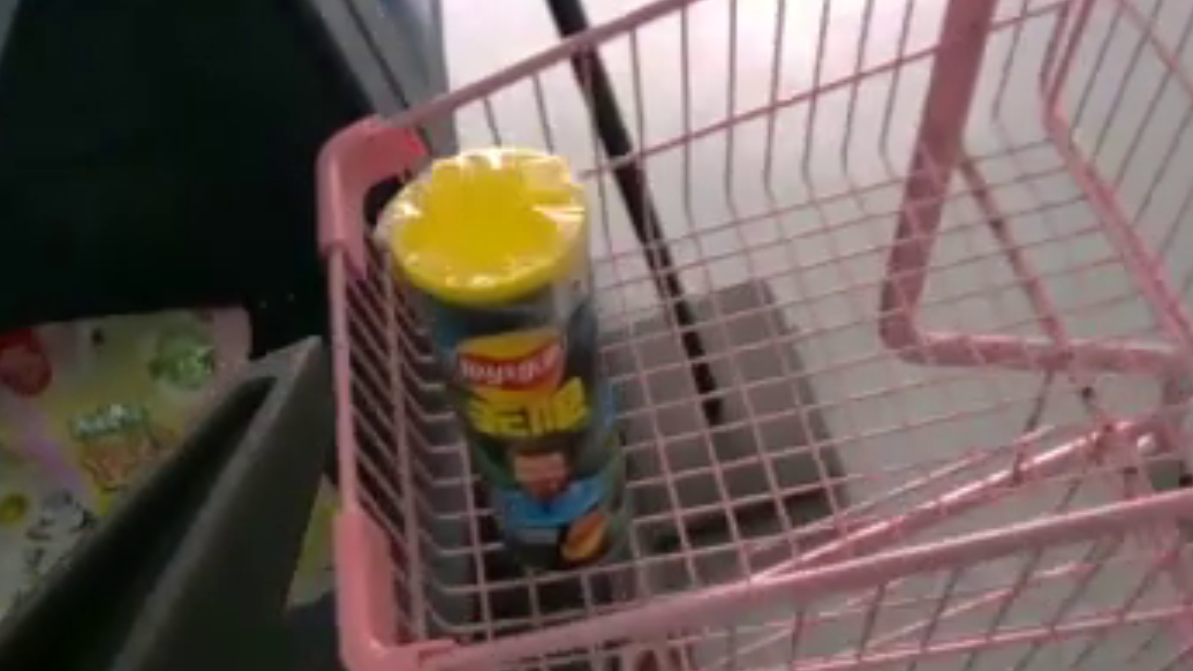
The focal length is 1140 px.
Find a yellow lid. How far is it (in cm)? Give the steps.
Position in the image: (492, 216)
Edges: (389, 226), (586, 226)
Apparent span = 586 - 389 = 197 px
True span ≈ 6.9 cm
Depth = focal length × true span / apparent span = 1140 × 6.9 / 197 = 39.9 cm
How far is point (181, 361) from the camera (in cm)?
56.5
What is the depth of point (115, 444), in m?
0.597
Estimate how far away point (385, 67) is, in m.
0.732
